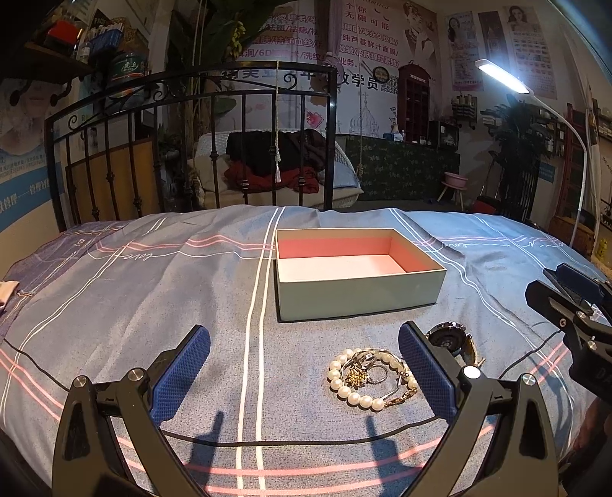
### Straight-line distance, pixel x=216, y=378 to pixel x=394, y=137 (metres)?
2.940

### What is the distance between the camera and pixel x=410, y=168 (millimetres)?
2468

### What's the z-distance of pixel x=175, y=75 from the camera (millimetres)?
538

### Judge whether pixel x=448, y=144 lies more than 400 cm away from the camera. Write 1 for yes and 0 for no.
0

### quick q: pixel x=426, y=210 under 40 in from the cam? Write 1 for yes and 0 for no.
0

